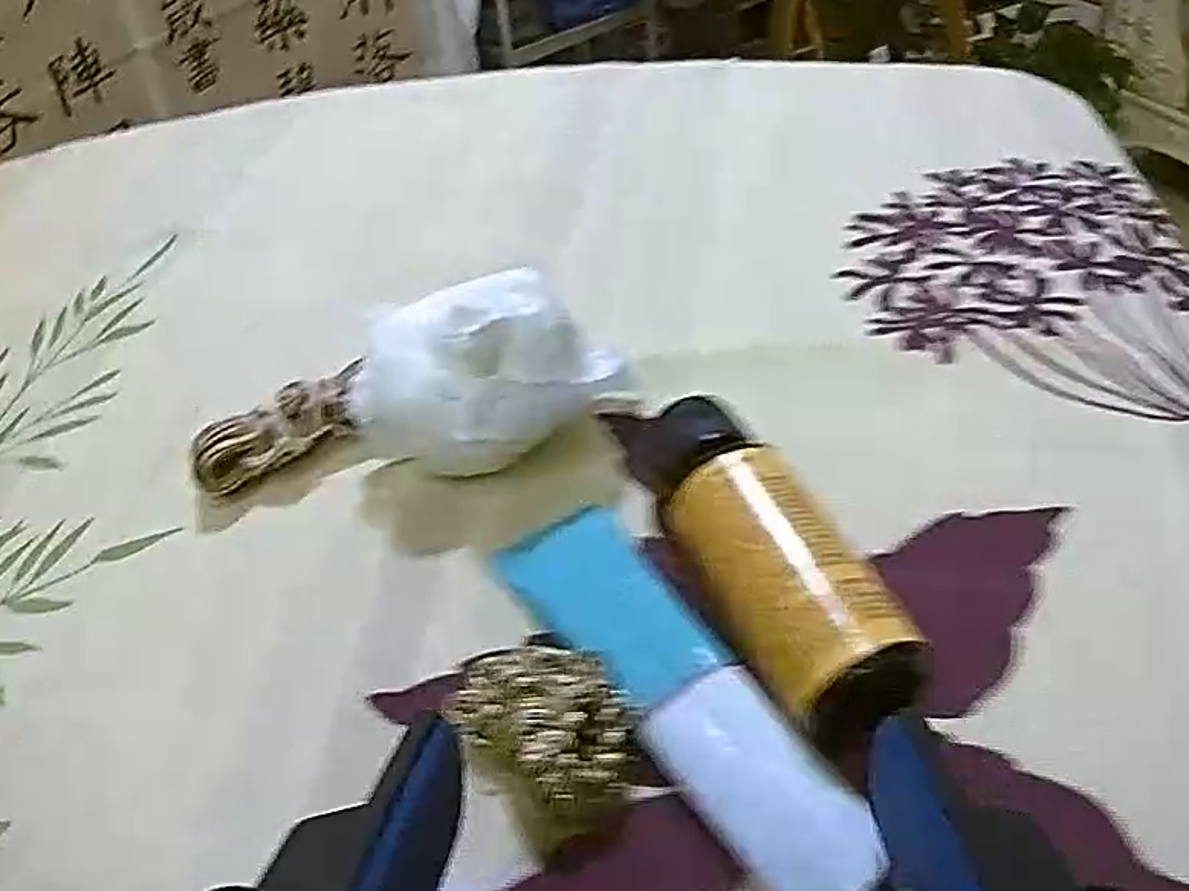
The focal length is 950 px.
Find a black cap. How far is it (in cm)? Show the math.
Location: (664, 447)
Opposite edges: (625, 463), (720, 405)
Apparent size = sqrt((720 - 625)^2 + (463 - 405)^2) = 111 px
True size ≈ 2.1 cm
Distance from the camera = focal length * true size / apparent size = 950 * 2.1 / 111 = 18.0 cm
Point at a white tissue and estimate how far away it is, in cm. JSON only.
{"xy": [468, 370], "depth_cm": 17.8}
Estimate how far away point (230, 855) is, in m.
0.139
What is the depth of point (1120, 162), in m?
0.273
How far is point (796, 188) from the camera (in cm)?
26.6
